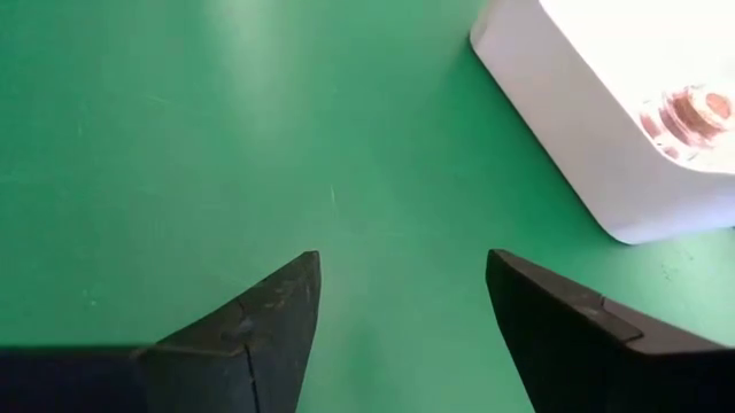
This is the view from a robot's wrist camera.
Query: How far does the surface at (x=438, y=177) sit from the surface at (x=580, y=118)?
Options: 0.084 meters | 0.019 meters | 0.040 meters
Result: 0.084 meters
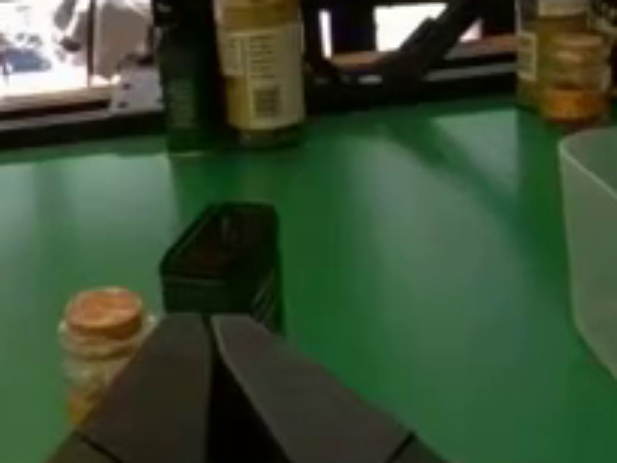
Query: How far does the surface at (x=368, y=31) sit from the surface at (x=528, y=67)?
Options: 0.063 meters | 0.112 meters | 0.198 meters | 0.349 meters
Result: 0.349 meters
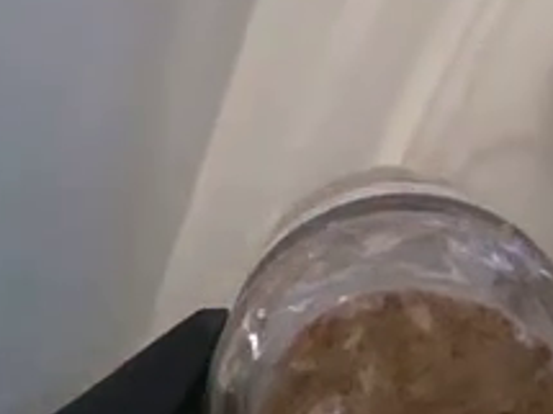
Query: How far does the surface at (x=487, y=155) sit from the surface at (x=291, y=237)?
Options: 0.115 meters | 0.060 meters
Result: 0.060 meters
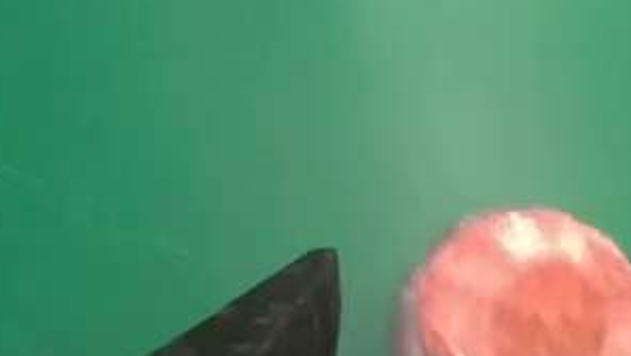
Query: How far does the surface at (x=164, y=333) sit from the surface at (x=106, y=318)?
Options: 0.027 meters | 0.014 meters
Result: 0.014 meters
